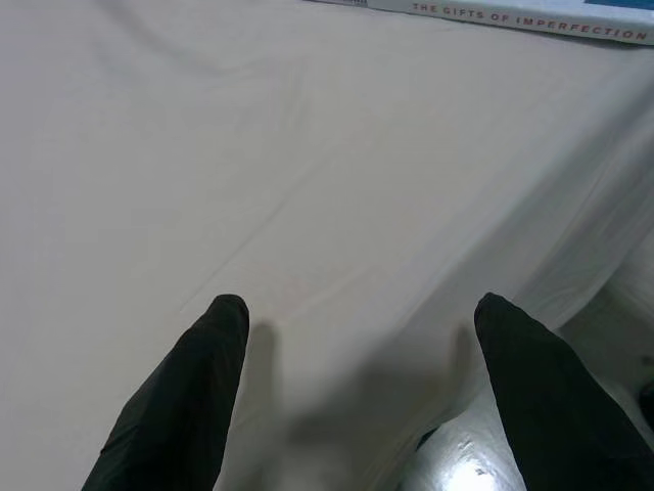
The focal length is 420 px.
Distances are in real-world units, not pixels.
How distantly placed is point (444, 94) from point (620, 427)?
0.143m

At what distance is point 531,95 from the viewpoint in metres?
0.164

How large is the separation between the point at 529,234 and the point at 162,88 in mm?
194

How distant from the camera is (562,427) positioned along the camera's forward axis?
0.066m

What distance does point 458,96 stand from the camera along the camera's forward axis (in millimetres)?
170

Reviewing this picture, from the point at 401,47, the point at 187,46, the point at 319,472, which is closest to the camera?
the point at 319,472

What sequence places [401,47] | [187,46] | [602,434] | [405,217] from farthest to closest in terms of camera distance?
1. [187,46]
2. [401,47]
3. [405,217]
4. [602,434]

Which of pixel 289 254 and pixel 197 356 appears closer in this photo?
pixel 197 356

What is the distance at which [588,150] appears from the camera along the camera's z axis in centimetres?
15.4

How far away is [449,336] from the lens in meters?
0.145

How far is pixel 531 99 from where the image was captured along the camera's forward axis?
16.3 cm

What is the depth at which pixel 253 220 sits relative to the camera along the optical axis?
168 millimetres

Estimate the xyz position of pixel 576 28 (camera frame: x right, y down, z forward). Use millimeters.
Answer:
(102, -89, 169)

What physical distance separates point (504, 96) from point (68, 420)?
0.203m

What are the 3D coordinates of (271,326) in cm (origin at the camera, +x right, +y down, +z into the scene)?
(-2.1, 2.9, 14.5)

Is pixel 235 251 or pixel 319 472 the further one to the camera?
pixel 235 251

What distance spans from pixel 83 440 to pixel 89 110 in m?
0.172

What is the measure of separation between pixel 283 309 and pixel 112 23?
23.7 cm

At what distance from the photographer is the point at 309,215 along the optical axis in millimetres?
163

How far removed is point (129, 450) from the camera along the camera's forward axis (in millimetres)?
59

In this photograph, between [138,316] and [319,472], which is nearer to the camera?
[319,472]

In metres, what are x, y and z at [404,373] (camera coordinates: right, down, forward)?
(0.025, 0.044, 0.140)

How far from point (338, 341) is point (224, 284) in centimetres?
5.0
